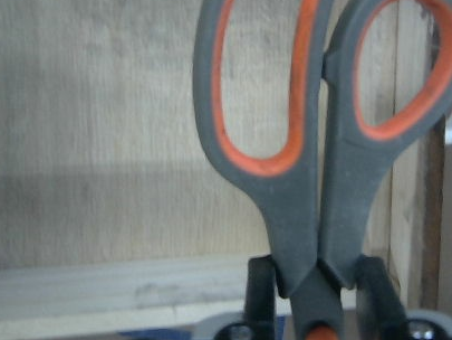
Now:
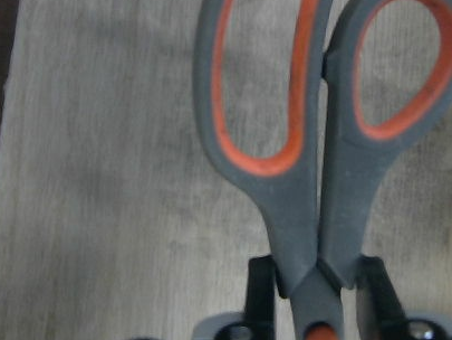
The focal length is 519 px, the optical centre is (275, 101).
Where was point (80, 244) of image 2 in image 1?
[6, 50]
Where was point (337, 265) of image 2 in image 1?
moved
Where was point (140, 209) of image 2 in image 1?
[56, 17]
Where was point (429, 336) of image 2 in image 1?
on the gripper
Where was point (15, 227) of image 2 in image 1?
out of view
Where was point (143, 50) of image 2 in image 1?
out of view
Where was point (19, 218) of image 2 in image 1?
out of view
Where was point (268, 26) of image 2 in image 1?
out of view
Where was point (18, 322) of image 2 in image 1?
out of view
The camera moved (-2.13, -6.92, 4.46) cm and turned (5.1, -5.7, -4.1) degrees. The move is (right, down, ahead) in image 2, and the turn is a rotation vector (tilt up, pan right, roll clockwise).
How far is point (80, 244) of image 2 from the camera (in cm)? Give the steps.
In image 1: (6, 50)
Lens distortion: small
With the camera's turn undone = (6, 50) rotated by (-5.1, 5.7, 4.1) degrees = (72, 81)
Disparity in y = 81 − 244 = -163 px
Pixels from centre = 81 − 101 = -20 px
Depth = (focal length × move down − pixels from centre × move ahead) / disparity = (519 × (-6.92) − (-20) × 4.46) / (-163) = (-3591.48 − (-89.2)) / (-163) = -3502.28 / (-163) = 21.5 cm
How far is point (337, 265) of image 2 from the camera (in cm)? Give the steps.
In image 1: it moved, so can't triangulate
Depth by eye ≈ 15.0 cm
